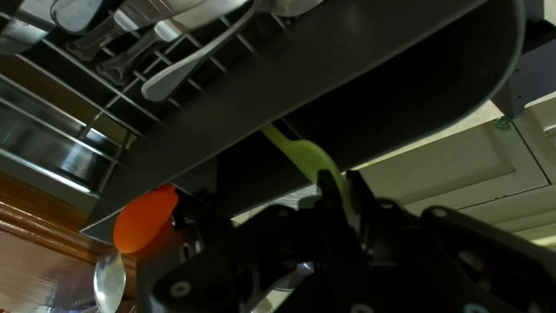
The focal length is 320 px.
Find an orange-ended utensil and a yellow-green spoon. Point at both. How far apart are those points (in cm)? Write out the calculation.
Orange-ended utensil: at (143, 216), depth ~ 18.4 cm
Yellow-green spoon: at (307, 155), depth ~ 17.4 cm
Gap across the image ~ 10.0 cm
Depth gap = 18.4 - 17.4 = 1.0 cm
Total distance = sqrt(gap across the image**2 + depth gap**2) = sqrt(10.0**2 + 1.0**2) = 10.0 cm
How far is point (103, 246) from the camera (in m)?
0.305
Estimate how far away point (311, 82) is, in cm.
15.3
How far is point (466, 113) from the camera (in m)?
0.141
